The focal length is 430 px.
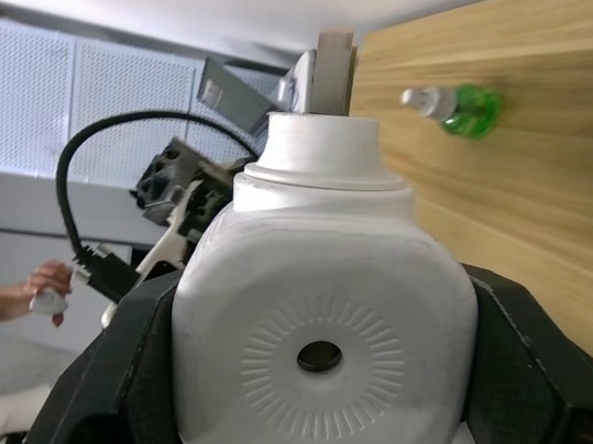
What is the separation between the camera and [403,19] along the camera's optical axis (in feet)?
1.85

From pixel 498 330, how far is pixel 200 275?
0.05 m

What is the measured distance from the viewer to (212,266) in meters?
0.07

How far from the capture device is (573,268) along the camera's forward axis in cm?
28.8

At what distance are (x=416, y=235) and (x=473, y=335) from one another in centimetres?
2.2

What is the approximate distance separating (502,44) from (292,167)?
37.7cm

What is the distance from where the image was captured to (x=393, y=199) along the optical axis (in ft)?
0.25

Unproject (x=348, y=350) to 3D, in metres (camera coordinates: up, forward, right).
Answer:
(-0.023, 0.077, 0.009)

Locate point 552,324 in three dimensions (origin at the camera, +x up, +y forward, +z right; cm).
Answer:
(-1.6, 6.9, 4.0)

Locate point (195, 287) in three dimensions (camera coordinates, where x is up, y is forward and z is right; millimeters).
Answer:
(-11, 72, -17)

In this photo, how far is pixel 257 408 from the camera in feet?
0.26

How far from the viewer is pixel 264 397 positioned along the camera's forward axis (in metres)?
0.08

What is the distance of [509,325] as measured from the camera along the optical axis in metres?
0.07

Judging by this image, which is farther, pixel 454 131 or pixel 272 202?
pixel 454 131

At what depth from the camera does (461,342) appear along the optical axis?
3.01 inches

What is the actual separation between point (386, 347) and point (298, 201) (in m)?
0.03

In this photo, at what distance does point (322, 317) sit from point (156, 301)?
0.099ft

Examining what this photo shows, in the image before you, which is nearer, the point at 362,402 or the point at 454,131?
the point at 362,402

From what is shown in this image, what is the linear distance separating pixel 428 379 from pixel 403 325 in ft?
0.04

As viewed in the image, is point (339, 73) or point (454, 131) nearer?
point (339, 73)

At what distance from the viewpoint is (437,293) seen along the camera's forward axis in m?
0.07
